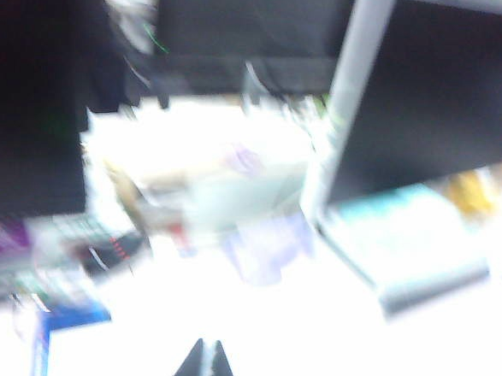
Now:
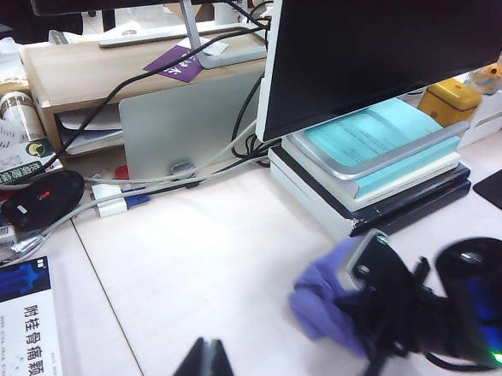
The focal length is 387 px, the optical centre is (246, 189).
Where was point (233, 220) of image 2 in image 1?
[269, 279]
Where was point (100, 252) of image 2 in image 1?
[152, 295]
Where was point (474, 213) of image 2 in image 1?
[493, 295]
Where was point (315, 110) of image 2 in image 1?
[351, 188]
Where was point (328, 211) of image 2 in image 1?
[357, 279]
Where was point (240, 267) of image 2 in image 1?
[274, 321]
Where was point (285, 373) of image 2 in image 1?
out of view
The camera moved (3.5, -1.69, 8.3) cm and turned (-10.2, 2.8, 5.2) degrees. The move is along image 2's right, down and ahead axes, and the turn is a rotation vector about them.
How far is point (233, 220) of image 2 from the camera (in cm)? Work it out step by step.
Match in image 1: (269, 279)
Lens distortion: small
Without the rotation = (269, 279) rotated by (10.2, -2.8, -5.2) degrees = (254, 207)
Parallax in x = 254 - 233 = 21 px
Pixels from centre = 254 - 246 = 8 px
Depth = (focal length * move right - pixels from centre * move ahead) / parallax = (387 * 3.5 - 8 * 8.3) / 21 = (1354.5 - 66.4) / 21 = 1288.1 / 21 = 61.3 cm
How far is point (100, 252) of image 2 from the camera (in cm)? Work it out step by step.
Match in image 1: (152, 295)
Lens distortion: small
Without the rotation = (152, 295) rotated by (10.2, -2.8, -5.2) degrees = (142, 233)
Parallax in x = 142 - 100 = 42 px
Pixels from centre = 142 - 246 = -104 px
Depth = (focal length * move right - pixels from centre * move ahead) / parallax = (387 * 3.5 - (-104) * 8.3) / 42 = (1354.5 - (-863.2)) / 42 = 2217.7 / 42 = 52.8 cm
